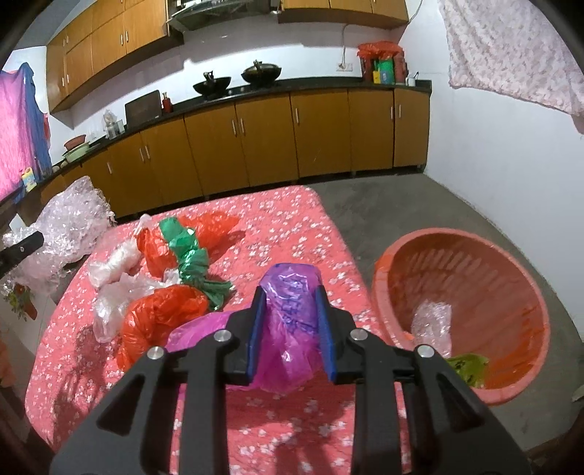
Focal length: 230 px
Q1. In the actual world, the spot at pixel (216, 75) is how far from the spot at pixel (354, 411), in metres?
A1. 2.226 m.

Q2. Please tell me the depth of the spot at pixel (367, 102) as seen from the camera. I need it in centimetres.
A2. 134.0 cm.

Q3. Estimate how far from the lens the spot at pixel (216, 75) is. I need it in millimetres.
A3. 1524 mm.

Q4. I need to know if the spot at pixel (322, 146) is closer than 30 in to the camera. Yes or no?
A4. No.

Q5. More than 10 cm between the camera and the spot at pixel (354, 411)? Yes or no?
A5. Yes.

